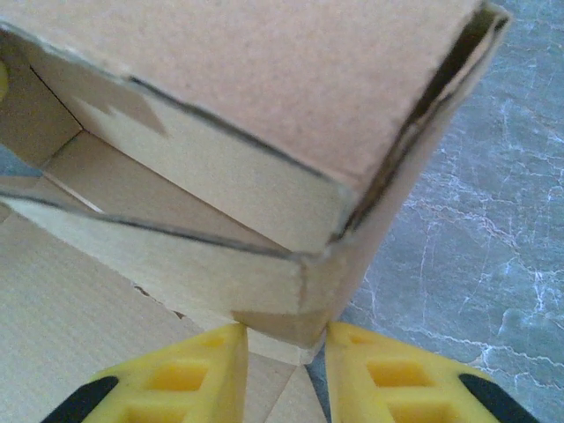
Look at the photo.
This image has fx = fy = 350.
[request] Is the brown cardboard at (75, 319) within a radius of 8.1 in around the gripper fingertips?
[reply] yes
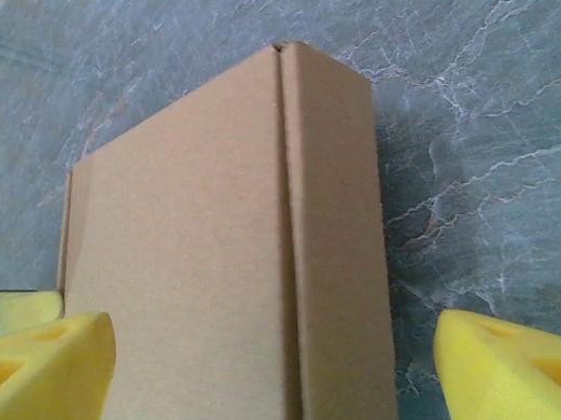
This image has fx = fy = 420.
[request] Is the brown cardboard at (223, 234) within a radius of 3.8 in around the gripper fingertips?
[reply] yes
